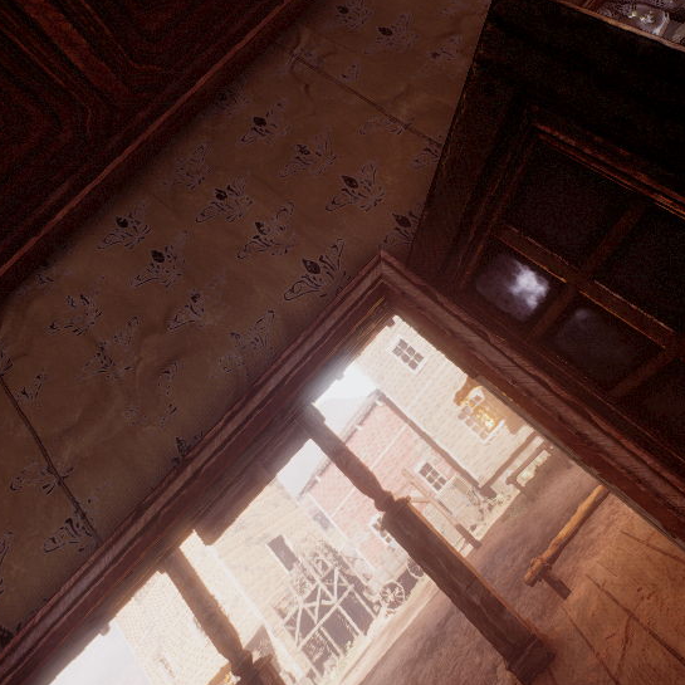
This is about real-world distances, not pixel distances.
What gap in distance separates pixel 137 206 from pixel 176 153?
35cm

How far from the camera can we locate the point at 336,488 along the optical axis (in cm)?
2222

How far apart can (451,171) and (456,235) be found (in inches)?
8.4

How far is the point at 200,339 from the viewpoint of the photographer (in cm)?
184

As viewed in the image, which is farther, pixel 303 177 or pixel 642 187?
pixel 303 177

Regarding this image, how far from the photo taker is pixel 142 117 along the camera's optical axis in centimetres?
219

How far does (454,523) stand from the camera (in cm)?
1336

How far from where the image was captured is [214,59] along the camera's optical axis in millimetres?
2213

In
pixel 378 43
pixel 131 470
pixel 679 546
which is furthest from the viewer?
pixel 378 43

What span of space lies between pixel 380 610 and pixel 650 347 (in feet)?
85.0

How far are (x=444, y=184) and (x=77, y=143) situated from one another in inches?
77.3

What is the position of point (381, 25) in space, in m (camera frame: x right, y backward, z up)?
(0.21, -2.07, 1.69)

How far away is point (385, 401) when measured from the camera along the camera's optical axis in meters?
20.8

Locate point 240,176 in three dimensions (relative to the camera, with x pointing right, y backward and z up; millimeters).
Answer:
(-508, -2031, 841)

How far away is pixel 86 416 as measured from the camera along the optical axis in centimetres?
188

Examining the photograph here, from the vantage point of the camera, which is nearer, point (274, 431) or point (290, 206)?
point (274, 431)

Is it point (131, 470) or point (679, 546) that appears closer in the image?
point (679, 546)

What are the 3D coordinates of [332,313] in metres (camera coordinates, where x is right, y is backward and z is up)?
(-0.04, -1.59, 0.12)

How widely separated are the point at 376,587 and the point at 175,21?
2047 cm

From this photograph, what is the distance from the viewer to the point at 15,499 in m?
1.86

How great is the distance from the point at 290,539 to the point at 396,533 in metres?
26.5

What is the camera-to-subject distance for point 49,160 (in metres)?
2.08

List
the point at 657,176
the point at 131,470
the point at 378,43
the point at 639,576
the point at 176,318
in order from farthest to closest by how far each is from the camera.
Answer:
the point at 639,576 → the point at 378,43 → the point at 176,318 → the point at 131,470 → the point at 657,176
